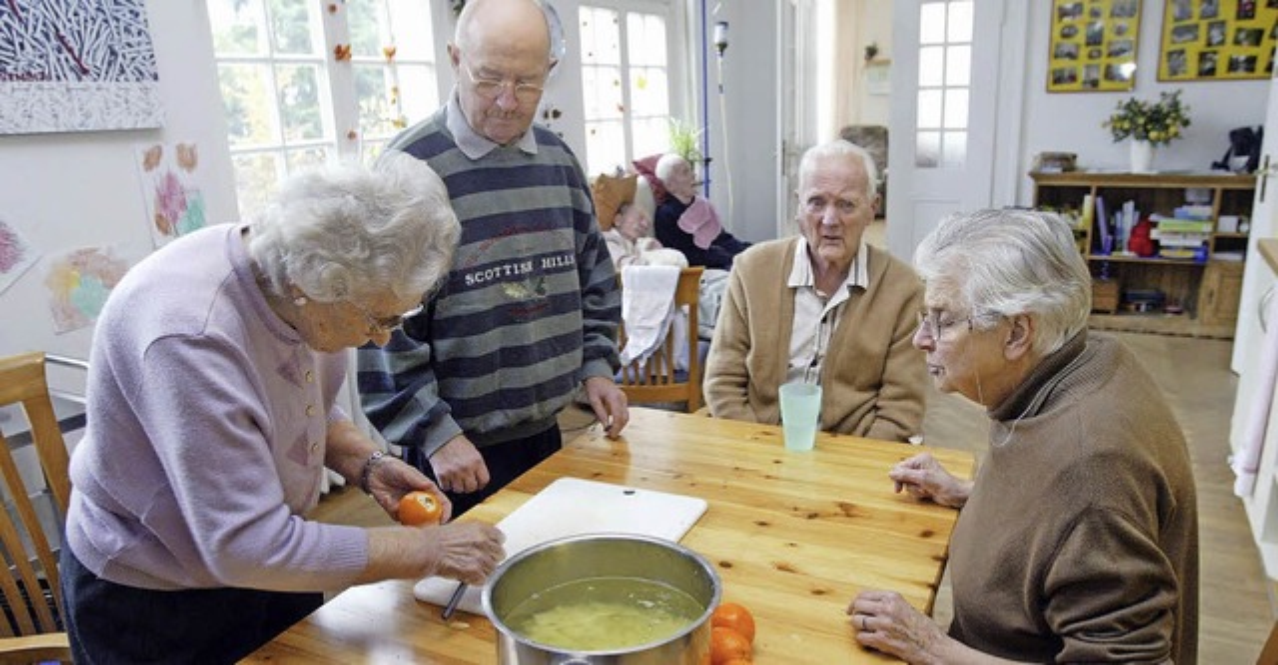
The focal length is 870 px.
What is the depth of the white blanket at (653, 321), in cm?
308.7
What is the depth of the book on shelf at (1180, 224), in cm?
480.5
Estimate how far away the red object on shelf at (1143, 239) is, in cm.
498.0
